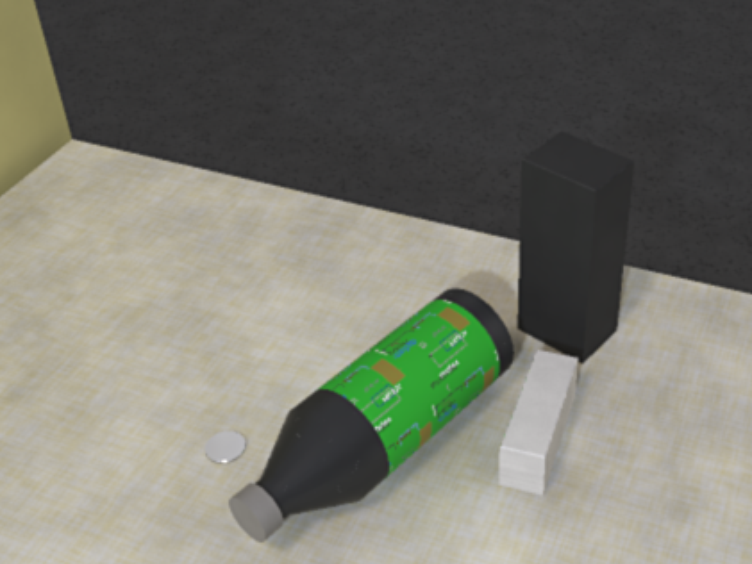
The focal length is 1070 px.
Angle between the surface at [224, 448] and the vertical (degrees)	90
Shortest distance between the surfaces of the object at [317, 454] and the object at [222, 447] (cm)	4
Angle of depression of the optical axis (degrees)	40
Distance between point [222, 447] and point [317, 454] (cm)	10
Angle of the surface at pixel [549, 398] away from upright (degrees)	90
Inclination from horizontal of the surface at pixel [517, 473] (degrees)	90
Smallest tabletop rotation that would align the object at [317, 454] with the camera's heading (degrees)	47
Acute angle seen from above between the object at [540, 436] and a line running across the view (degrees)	69
